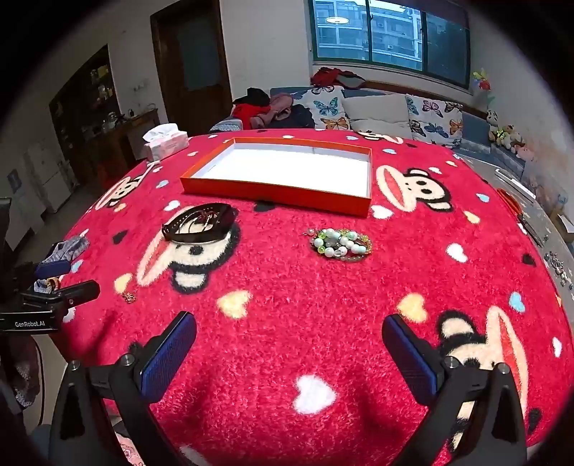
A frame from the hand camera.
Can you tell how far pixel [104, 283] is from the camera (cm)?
21.4 cm.

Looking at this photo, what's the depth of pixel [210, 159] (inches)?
15.2 in.

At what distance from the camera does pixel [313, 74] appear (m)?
1.624 m.

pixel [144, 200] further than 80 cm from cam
No.

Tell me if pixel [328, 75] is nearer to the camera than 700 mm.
No.

